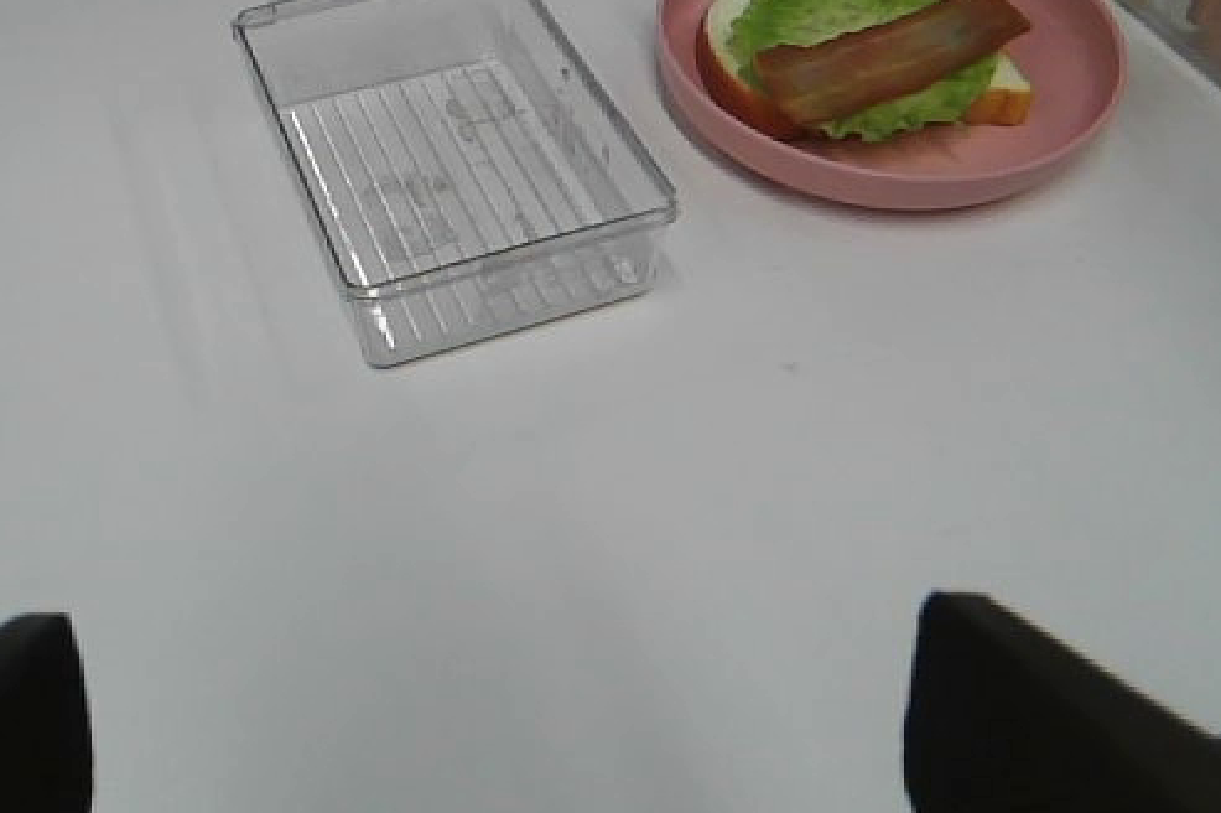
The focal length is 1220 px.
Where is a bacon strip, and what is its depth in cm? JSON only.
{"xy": [828, 80], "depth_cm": 53.1}
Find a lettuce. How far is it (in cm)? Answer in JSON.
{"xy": [806, 11], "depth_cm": 57.7}
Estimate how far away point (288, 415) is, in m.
0.457
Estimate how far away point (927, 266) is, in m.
0.506
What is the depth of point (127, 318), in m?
0.489
